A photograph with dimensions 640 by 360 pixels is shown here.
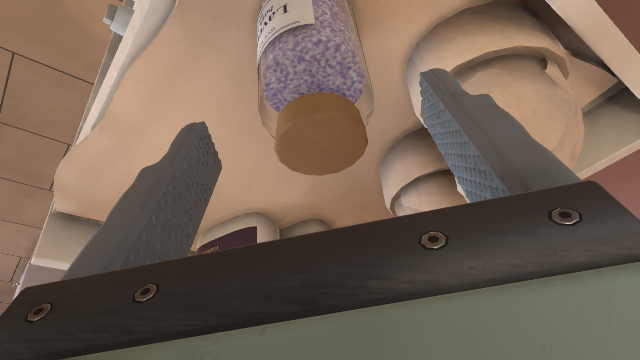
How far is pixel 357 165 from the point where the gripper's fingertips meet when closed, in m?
0.26

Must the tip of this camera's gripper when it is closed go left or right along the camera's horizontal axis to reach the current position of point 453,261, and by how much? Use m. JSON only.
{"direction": "right", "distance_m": 0.022}

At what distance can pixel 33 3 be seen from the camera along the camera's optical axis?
1.01 m

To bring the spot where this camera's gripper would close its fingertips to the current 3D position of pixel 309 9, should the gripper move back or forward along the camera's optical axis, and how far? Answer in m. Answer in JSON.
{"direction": "forward", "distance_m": 0.063}

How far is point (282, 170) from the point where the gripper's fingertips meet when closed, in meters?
0.25

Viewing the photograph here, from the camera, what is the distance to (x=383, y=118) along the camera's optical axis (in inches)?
15.30

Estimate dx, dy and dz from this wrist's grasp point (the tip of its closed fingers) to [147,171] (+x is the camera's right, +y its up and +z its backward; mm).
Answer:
(-58, -22, 37)

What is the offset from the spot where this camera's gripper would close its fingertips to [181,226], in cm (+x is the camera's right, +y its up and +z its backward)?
(-4.4, -4.1, 4.4)

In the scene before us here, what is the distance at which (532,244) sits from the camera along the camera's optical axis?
63mm

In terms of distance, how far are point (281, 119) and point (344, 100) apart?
1.36 inches

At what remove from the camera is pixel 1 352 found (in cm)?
6.9

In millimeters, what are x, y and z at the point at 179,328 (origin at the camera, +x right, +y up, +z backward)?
(-22, -23, -65)

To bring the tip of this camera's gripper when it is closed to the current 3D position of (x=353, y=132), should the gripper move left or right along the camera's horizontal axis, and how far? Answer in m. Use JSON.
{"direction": "right", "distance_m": 0.020}

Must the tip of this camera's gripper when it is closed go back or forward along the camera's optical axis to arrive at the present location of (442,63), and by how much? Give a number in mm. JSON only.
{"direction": "forward", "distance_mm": 101}

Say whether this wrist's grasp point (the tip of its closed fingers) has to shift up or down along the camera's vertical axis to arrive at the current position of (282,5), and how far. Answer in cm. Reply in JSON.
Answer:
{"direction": "up", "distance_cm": 8.1}

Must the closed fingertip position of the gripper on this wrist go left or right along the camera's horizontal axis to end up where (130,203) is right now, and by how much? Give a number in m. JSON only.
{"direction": "left", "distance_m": 0.056}

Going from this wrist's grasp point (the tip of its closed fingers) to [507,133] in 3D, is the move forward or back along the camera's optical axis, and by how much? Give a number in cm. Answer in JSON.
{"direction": "back", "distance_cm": 7.1}

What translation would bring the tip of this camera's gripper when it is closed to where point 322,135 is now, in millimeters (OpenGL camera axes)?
(3, -2, -35)

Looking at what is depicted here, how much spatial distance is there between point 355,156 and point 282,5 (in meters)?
0.10
